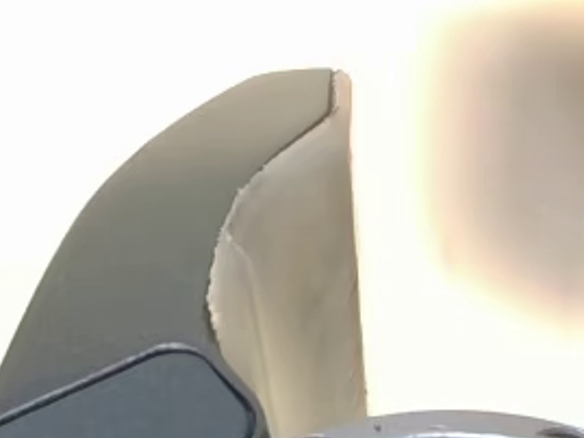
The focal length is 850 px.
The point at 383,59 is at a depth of 9.5 in.
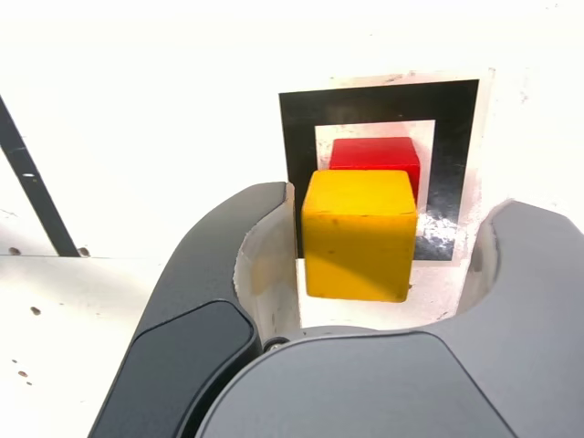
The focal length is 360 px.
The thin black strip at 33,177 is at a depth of 9.5 in.
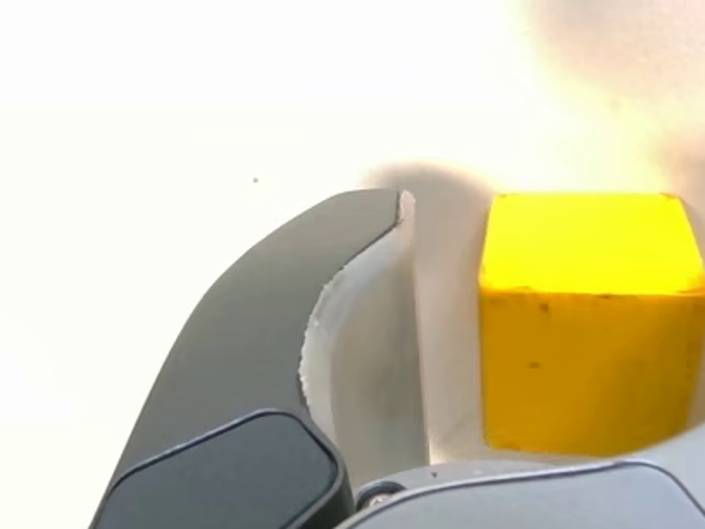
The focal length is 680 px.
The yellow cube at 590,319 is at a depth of 4.4 in.
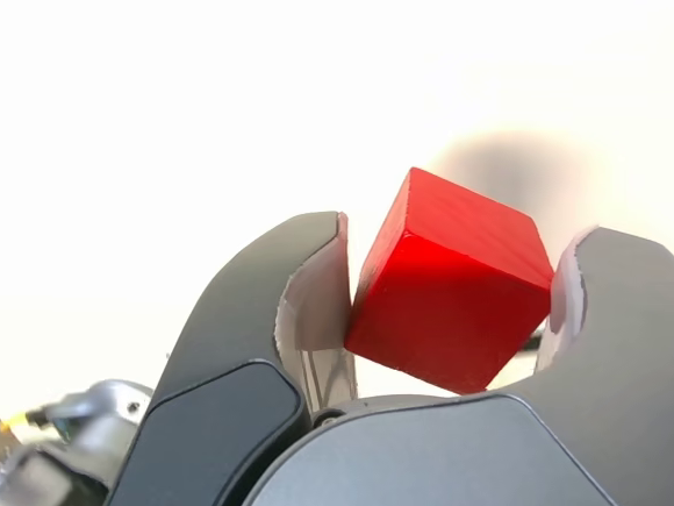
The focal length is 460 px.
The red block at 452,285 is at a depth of 4.0 in.
